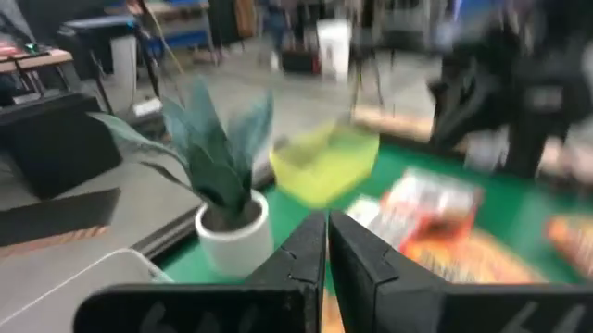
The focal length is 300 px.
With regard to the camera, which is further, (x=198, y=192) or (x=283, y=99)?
(x=283, y=99)

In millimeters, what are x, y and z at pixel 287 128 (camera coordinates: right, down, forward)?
(-106, -383, 2778)

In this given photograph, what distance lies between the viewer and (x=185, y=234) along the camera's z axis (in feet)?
1.466

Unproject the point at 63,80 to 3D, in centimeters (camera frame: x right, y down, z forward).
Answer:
(-172.9, -65.8, 217.6)

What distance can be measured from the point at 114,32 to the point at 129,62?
43.9 centimetres

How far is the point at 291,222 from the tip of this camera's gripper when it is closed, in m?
0.376

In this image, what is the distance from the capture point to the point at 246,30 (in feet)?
17.719

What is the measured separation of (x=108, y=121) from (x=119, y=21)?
113.54 inches

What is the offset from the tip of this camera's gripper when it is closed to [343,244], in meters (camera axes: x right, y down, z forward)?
(0.002, 0.001, -0.029)

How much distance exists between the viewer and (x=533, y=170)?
52.0 centimetres

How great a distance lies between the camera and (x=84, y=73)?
2575 millimetres

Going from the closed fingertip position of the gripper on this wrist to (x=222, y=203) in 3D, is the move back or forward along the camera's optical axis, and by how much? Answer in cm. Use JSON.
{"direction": "forward", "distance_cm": 23.1}

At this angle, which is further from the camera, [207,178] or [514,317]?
[207,178]

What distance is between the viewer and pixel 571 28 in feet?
0.990

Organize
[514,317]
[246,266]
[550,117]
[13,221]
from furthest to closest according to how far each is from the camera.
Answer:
[13,221] > [246,266] > [550,117] > [514,317]

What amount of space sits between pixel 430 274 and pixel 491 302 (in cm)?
2.8

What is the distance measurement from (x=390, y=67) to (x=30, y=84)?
3.804 m

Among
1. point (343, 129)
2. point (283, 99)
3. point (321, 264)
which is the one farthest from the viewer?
point (283, 99)

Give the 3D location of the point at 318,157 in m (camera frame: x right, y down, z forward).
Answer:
(0.040, -0.025, 0.634)

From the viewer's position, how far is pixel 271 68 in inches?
178.94

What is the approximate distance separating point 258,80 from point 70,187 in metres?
2.625

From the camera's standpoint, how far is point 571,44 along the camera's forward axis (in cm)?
30.8

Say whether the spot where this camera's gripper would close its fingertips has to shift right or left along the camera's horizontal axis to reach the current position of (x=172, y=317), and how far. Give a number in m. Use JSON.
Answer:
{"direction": "left", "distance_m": 0.025}

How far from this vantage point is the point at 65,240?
5.316ft

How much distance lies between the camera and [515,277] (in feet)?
1.064

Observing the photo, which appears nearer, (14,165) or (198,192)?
(198,192)

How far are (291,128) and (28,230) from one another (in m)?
1.970
